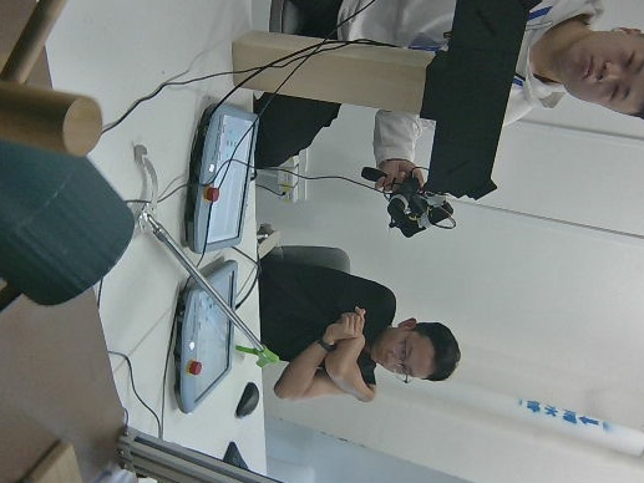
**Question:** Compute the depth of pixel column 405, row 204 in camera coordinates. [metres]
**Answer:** Approximately 1.331 metres.

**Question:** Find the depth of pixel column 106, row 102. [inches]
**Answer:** Maybe 32.7 inches.

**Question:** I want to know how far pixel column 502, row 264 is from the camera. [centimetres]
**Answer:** 276.2 centimetres from the camera.

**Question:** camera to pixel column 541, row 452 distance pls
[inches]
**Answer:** Depth: 105.7 inches.

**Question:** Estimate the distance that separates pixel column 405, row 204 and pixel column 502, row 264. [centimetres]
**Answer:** Just about 158.5 centimetres.

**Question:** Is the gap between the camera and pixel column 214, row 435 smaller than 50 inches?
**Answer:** No.

